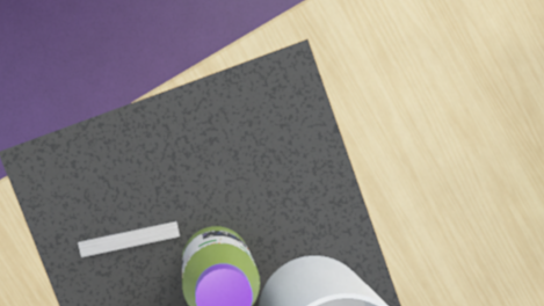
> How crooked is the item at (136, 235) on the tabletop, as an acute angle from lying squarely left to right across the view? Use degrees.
11
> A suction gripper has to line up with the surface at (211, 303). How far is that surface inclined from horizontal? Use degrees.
0
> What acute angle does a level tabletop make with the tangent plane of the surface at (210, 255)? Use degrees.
64
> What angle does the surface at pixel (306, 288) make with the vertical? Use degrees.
0
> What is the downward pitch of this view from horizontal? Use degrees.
82
